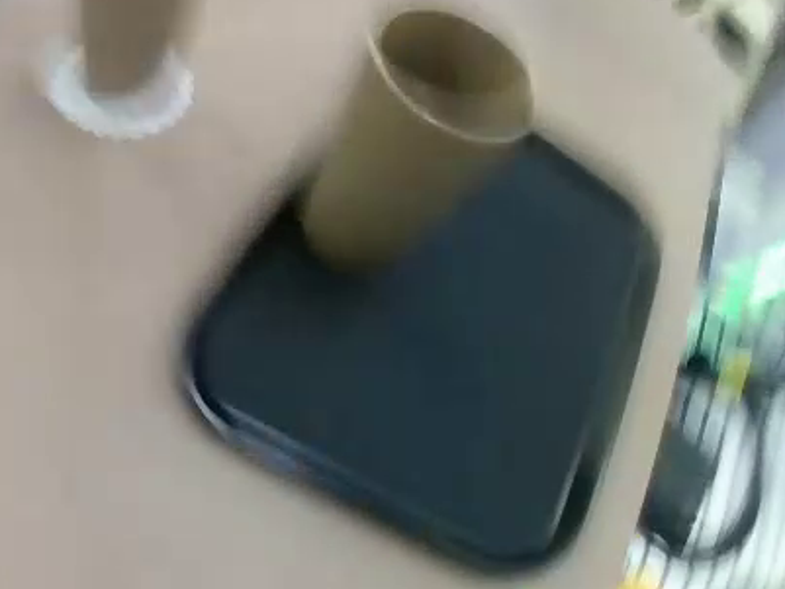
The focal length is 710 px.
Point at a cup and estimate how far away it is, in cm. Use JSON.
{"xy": [433, 124], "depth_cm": 28.2}
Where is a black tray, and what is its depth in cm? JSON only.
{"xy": [441, 388], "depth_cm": 41.2}
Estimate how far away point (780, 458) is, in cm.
67.4
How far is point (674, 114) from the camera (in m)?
0.579
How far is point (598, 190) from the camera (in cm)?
50.5
